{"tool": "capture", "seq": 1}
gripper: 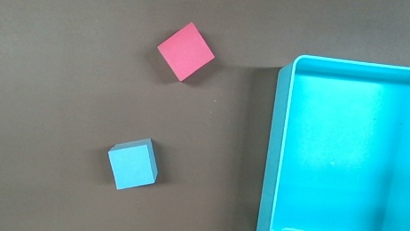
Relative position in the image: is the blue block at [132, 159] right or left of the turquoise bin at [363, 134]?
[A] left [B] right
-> A
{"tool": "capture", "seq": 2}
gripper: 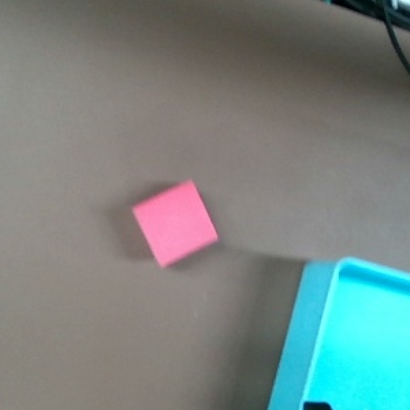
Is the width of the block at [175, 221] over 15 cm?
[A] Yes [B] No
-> B
